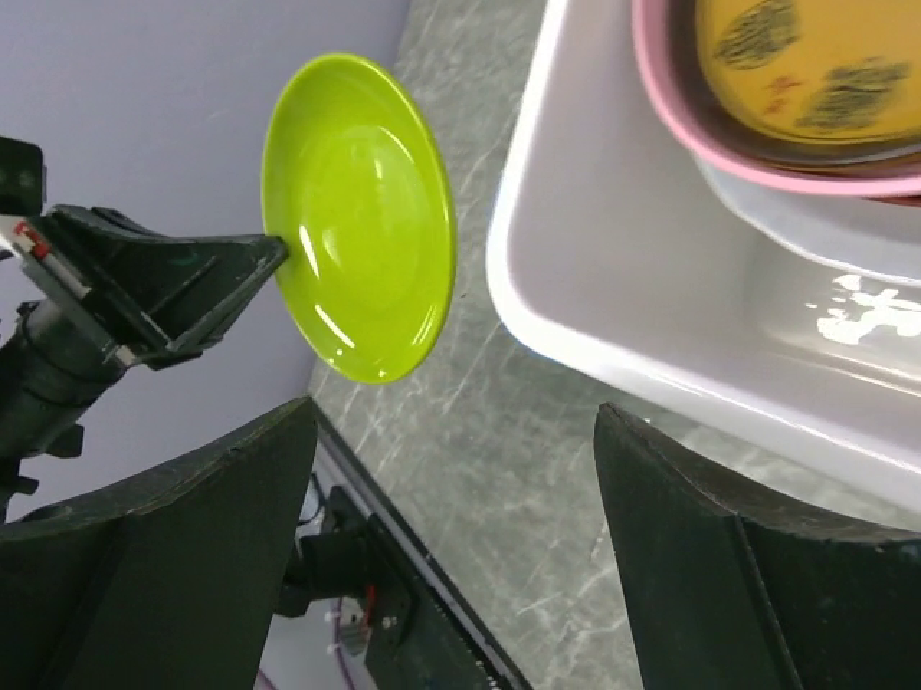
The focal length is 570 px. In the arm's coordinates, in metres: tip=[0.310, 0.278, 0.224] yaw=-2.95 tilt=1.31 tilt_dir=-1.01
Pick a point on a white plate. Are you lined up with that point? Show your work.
White plate: at (868, 237)
Where the gripper would land if it went straight down: (811, 445)
Gap right in the picture: about 0.075 m
Gap up in the picture: about 0.046 m
Picture right, in the arm's axes = (cos(yaw), sin(yaw)) = (cos(-2.95), sin(-2.95)) = (-0.982, -0.190)
Picture up, in the arm's axes = (-sin(yaw), cos(yaw)) = (0.190, -0.982)
Move = gap right * picture right + gap up * picture up = 0.075 * (-0.982, -0.190) + 0.046 * (0.190, -0.982) = (-0.065, -0.059) m
Goal = tip + move = (0.310, 0.278) + (-0.065, -0.059) = (0.245, 0.219) m
Distance to move = sqrt((-0.065)^2 + (-0.059)^2) = 0.088 m
Lined up (within 0.02 m)? 0.088 >= 0.02, so no
